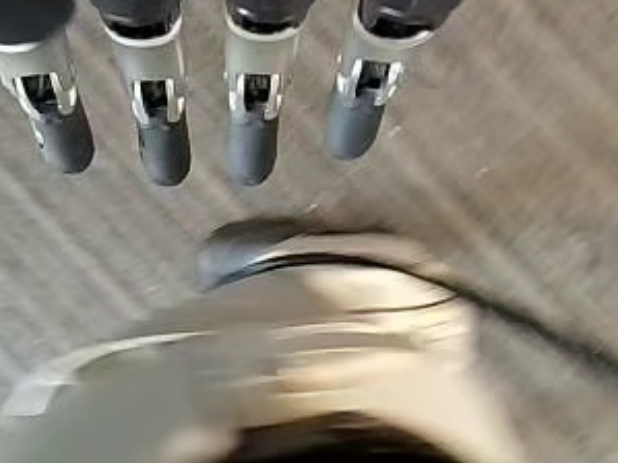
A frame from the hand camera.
I'd like the distance from the camera to the surface at [151, 145].

20.1 cm

Compute the depth of the surface at [437, 203] in camera coordinates.

62.0 cm

Tell me the distance from the camera to the surface at [430, 137].

61.3 cm

Determine whether the surface at [466, 184] is positioned at a distance of less than 50 cm from the camera. Answer yes or no.

No

Could you estimate how far the surface at [437, 108] is from the camera?

61.0 cm

What is the distance between the camera and the surface at [538, 255]?

63.1 cm

Estimate the camera's range to the surface at [230, 215].

62.6 cm

